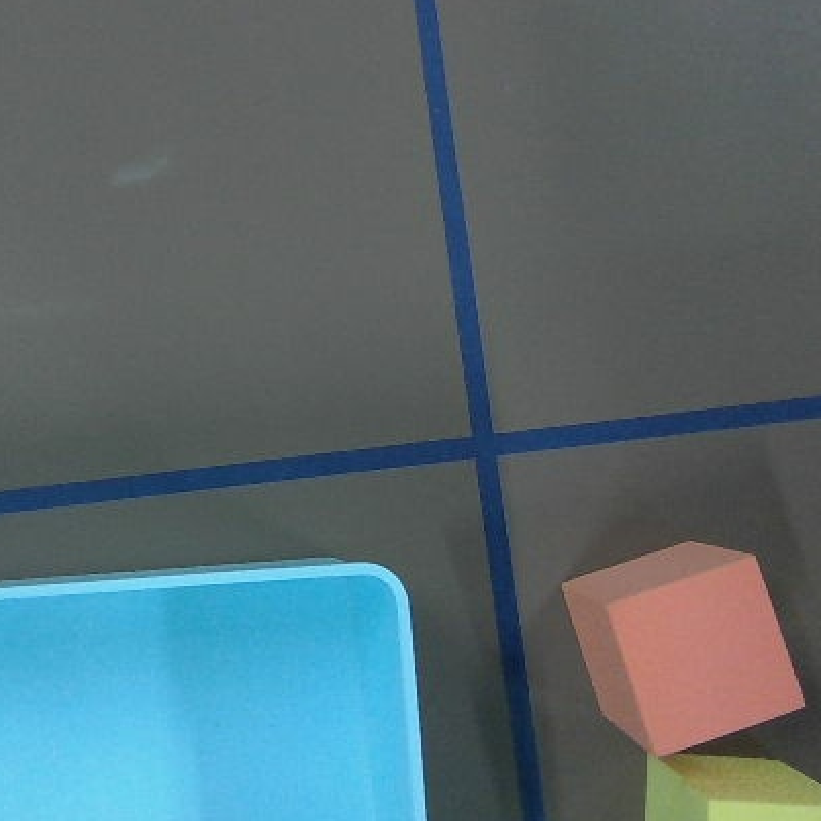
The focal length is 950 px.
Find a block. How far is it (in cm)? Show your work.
Pixel: (679, 632)
Edge pixels: (590, 677), (774, 615)
Apparent span = √((774 - 590)² + (677 - 615)²) = 194 px
Real span ≈ 7.9 cm
Distance from the camera = focal length × real span / apparent span = 950 × 7.9 / 194 = 38.7 cm
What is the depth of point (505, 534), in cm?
42.4
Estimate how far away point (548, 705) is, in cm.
41.7
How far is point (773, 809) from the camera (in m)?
0.359
